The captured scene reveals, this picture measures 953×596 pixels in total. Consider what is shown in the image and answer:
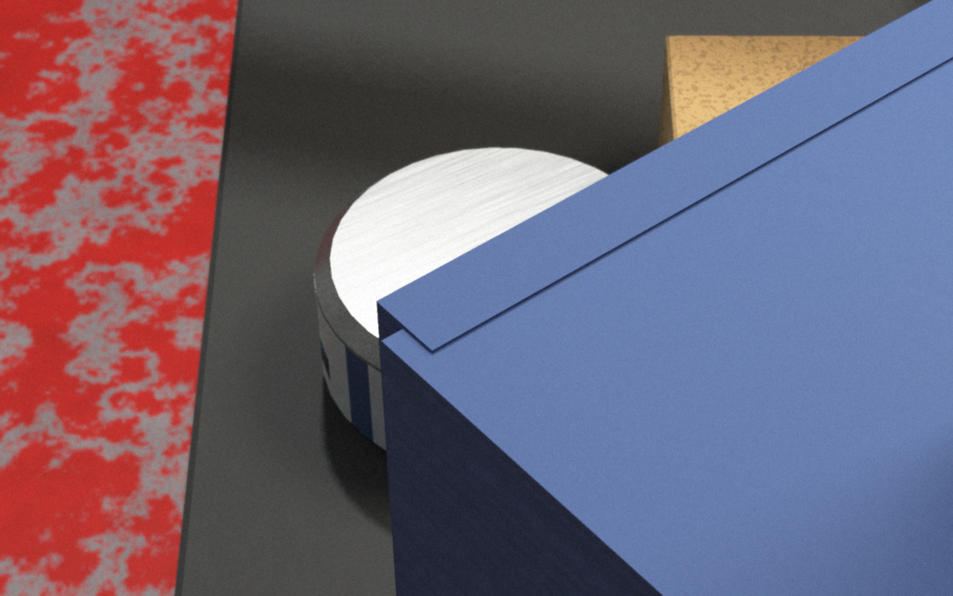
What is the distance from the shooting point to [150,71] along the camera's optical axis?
2057 mm

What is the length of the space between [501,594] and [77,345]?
155.1 centimetres

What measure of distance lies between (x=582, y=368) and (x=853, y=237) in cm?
4.3

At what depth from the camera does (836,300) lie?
23.9 centimetres

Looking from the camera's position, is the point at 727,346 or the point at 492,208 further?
the point at 492,208

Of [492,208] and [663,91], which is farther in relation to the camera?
[663,91]

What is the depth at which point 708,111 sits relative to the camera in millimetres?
463

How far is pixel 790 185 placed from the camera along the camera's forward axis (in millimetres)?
256

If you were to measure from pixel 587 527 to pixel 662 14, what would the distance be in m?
0.374

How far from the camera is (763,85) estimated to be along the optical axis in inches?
18.51

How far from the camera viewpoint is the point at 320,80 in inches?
21.50

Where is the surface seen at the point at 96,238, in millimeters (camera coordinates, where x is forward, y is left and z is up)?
(1856, 372, 59)

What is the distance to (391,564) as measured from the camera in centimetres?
41.6

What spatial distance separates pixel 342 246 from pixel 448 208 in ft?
0.091

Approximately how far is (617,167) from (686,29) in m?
0.069

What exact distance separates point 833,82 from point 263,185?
10.36 inches

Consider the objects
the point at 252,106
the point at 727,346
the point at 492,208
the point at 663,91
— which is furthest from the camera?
the point at 252,106

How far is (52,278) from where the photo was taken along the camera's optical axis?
71.43 inches

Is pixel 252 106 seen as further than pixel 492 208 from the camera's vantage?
Yes

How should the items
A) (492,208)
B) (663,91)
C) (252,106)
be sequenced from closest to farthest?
(492,208), (663,91), (252,106)

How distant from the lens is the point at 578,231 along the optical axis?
249 mm

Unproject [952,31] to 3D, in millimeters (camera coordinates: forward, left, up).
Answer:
(281, -70, 39)

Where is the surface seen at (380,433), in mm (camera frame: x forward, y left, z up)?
(430, 22, -31)
